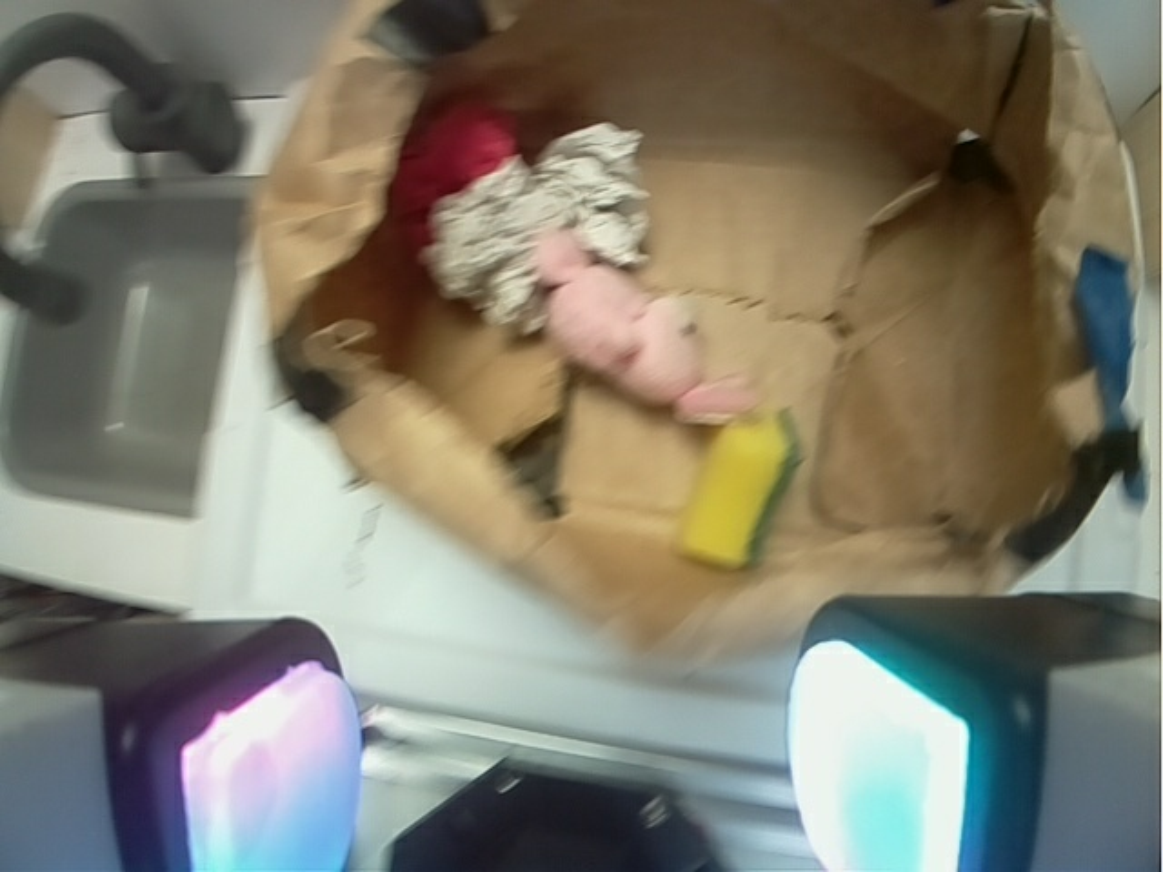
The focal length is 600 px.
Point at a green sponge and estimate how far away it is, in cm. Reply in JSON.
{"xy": [740, 493], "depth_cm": 20.9}
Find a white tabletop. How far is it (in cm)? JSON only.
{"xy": [311, 545], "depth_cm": 27.4}
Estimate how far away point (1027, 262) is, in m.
0.220
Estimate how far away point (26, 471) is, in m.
0.340
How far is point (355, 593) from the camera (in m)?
0.270
